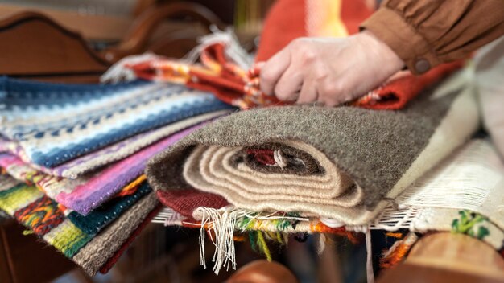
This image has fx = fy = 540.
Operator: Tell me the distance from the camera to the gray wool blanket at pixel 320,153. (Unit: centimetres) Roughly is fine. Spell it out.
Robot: Forty-nine centimetres.
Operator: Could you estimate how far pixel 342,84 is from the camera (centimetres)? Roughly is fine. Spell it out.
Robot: Sixty centimetres.
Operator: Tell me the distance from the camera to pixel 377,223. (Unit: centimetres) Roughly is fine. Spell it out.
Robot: Forty-nine centimetres.
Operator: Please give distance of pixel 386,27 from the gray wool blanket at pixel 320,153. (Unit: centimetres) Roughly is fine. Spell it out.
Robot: Nineteen centimetres.
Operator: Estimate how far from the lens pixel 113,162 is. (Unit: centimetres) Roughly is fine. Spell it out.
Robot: Sixty-five centimetres.
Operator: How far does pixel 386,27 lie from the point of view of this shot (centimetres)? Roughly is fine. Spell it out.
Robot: Fifty-nine centimetres.
